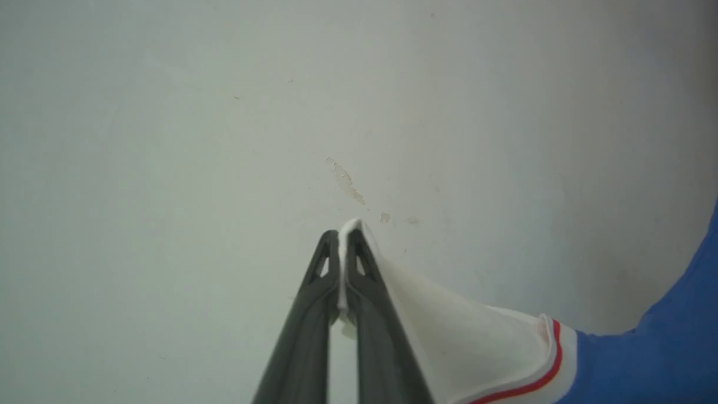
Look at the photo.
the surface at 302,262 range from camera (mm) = 395
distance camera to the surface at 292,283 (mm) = 391
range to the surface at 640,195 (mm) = 539
